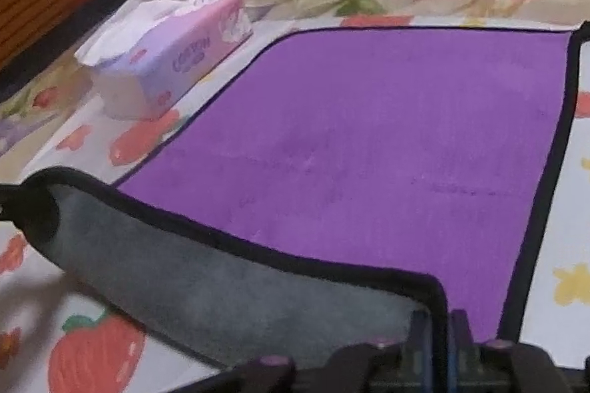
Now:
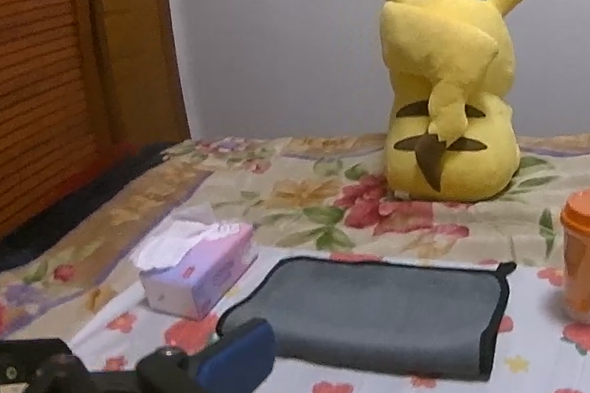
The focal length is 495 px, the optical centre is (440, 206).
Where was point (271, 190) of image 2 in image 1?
out of view
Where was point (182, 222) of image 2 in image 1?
[150, 2]
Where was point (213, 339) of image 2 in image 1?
[161, 141]
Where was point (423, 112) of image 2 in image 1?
out of view
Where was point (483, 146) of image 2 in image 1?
out of view
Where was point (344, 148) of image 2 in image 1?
out of view
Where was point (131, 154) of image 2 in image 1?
out of view
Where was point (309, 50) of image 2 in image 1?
out of view
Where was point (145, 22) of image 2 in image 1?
out of view
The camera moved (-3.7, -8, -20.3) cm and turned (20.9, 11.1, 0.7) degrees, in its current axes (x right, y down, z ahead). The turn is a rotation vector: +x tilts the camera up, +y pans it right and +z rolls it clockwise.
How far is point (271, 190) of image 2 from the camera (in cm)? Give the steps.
In image 1: out of view, so can't triangulate
Depth ≈ 95.7 cm
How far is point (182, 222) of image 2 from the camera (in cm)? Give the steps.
In image 1: (150, 2)
Lens distortion: too large to triangulate
Depth ≈ 61.4 cm
